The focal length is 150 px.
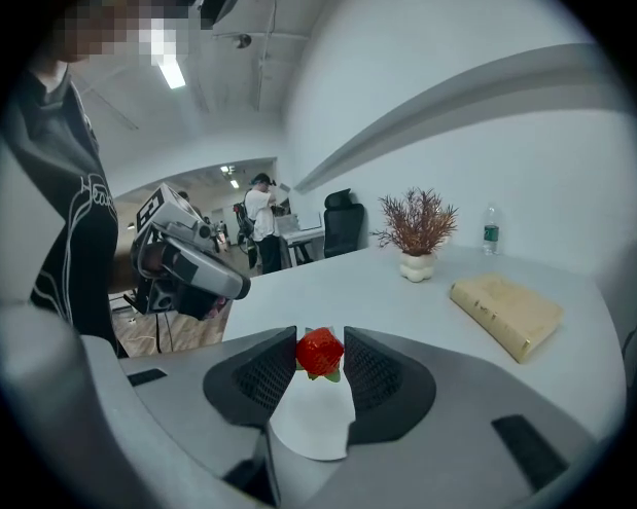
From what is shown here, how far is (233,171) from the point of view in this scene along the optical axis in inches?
147.69

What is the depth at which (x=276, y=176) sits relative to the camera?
274.8 cm

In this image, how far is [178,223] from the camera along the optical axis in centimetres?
16.1

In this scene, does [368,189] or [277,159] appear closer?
[368,189]

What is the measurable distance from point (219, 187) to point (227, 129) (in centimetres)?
210.0

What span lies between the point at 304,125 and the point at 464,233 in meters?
2.00

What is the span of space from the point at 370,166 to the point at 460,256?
2.910 ft

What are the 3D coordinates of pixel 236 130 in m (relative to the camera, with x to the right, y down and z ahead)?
(-1.434, -2.158, 2.092)

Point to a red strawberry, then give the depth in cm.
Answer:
(321, 354), 9.9 cm

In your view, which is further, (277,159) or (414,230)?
(277,159)

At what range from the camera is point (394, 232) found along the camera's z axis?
17.26 inches

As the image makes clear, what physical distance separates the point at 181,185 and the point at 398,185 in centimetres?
513.9

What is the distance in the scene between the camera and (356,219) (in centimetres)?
125.2

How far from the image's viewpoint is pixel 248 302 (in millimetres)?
441

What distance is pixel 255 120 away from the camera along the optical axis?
7.110 ft

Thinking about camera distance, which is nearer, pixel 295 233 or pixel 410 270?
pixel 410 270

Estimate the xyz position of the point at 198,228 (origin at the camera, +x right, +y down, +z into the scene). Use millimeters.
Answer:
(-170, -36, 188)

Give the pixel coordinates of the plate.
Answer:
[312,420]

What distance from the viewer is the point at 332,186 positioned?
5.359 ft
